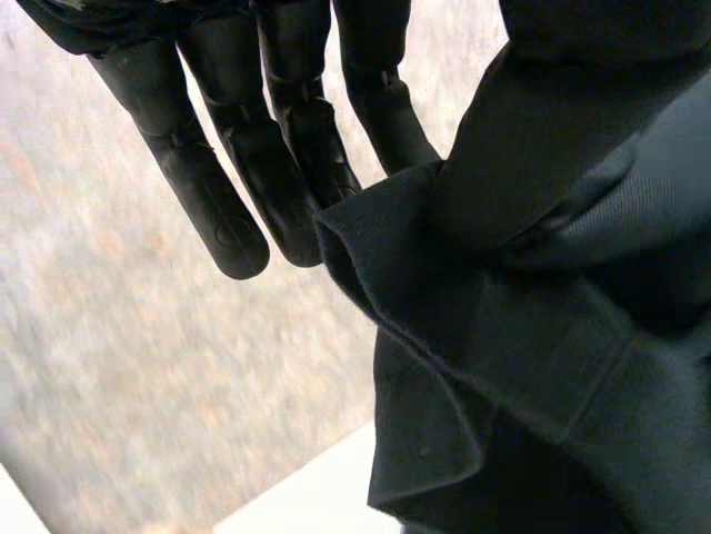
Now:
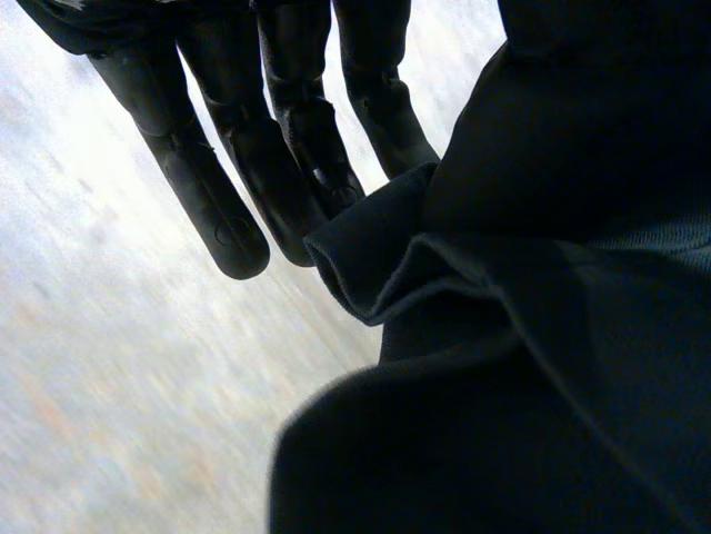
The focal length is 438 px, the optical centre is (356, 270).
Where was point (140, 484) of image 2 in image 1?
[100, 240]
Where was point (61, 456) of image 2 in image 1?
[30, 202]
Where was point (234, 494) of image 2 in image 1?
[184, 266]
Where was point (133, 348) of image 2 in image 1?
[100, 117]
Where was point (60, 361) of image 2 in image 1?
[28, 115]
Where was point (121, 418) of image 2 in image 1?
[86, 180]
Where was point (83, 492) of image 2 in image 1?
[50, 236]
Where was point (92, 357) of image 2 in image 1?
[60, 118]
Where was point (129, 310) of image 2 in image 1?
[97, 79]
